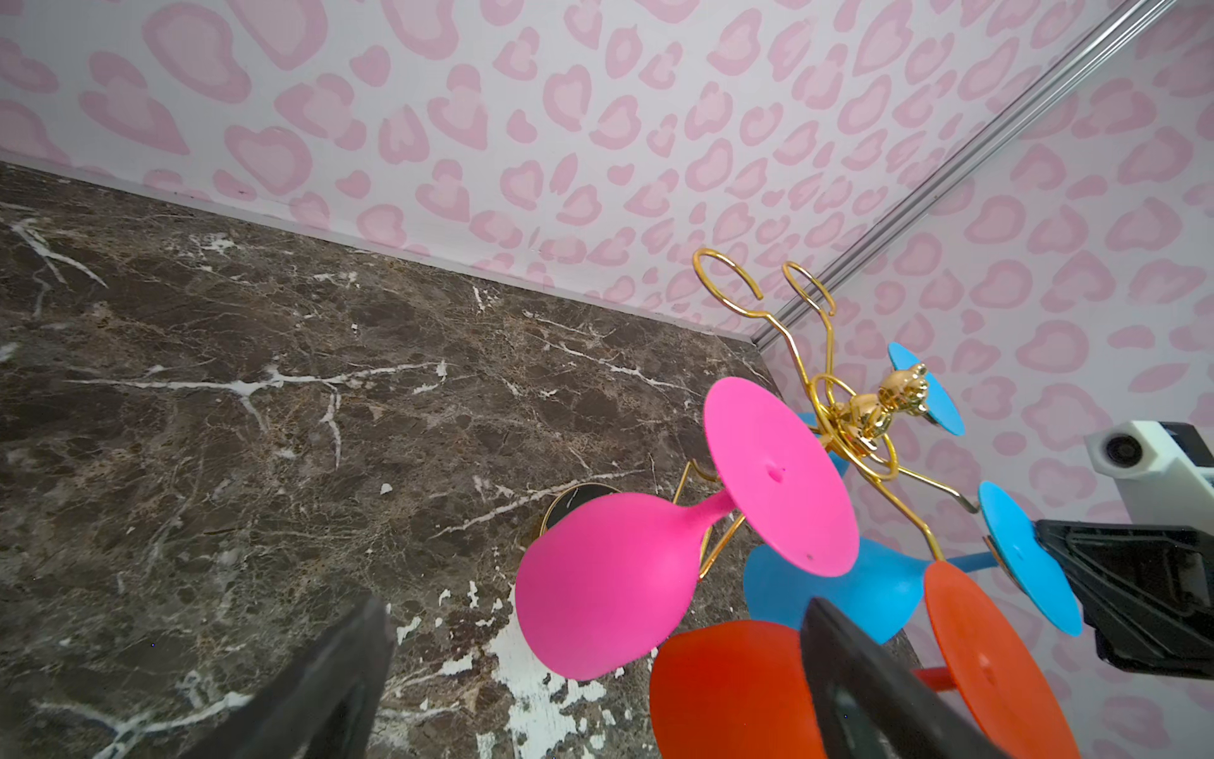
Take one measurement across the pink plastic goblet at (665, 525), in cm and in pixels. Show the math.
Physical span ≈ 18.1 cm
Edge pixels: (516, 589), (827, 457)
Apparent span = √((827 - 516)² + (589 - 457)²) = 338 px
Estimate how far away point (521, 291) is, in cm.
62.6
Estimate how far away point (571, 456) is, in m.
0.509
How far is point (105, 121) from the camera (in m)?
0.391
